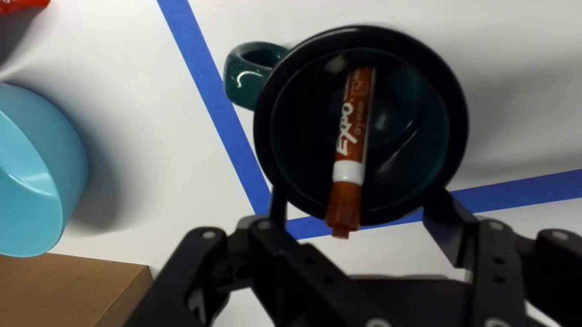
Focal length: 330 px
**Does the marker at pixel (349, 132) fit in 30 millimeters of space side to side? Write 1 for yes and 0 for no.**
1

**How far are the dark blue-green cup at pixel (459, 122) and the marker at pixel (349, 132) from each other? Report lengths in mm. Tell me briefly.**
approx 54 millimeters

**What length does the marker at pixel (349, 132) have? Report lengths in mm. Tell me briefly.**
Estimated 97 millimeters.

**From the camera, how far is the marker at pixel (349, 132)? Report lengths in mm. Tell me briefly.**
Close to 181 millimeters.

